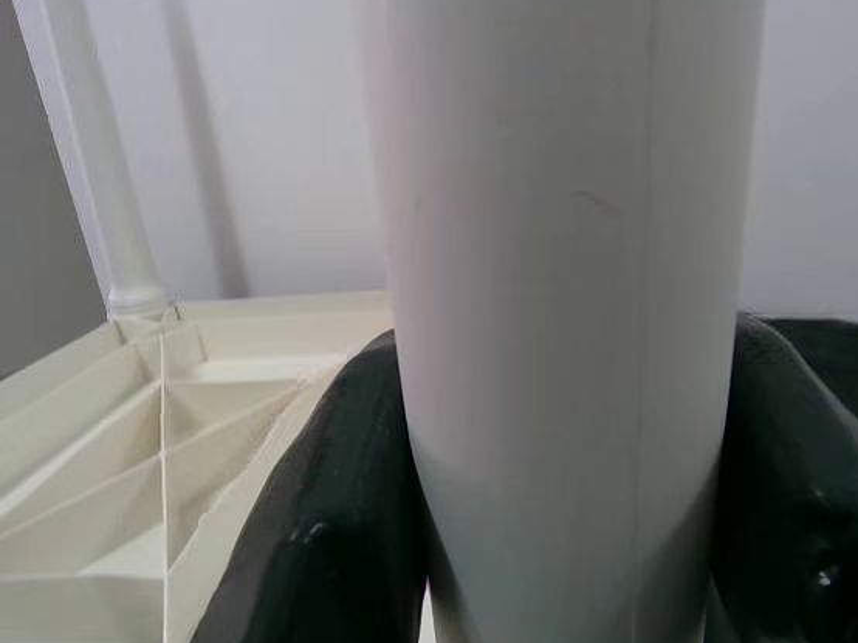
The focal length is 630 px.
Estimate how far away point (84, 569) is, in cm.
27.7
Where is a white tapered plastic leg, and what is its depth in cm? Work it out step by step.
Pixel: (580, 363)
Endpoints: (392, 289), (734, 289)
Size in pixels = 734 - 392 = 342 px
Physical size ≈ 3.3 cm
Distance from the camera = focal length * physical size / size in pixels = 630 * 3.3 / 342 = 6.1 cm
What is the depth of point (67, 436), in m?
0.401
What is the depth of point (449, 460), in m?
0.062
